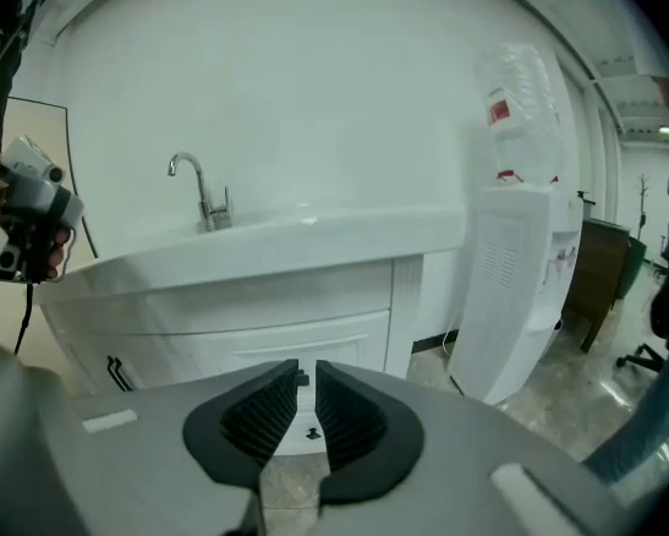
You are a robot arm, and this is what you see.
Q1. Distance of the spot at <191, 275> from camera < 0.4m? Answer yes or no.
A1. yes

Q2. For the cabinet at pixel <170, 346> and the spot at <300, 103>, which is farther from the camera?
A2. spot at <300, 103>

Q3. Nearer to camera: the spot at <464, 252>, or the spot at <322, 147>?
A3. spot at <322, 147>

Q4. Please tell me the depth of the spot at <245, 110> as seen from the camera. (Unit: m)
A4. 0.501

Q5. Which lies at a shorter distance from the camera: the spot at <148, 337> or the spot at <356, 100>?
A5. spot at <148, 337>

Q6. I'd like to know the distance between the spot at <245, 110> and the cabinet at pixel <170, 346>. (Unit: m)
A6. 0.761

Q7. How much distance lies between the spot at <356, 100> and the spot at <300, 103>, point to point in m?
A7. 0.207

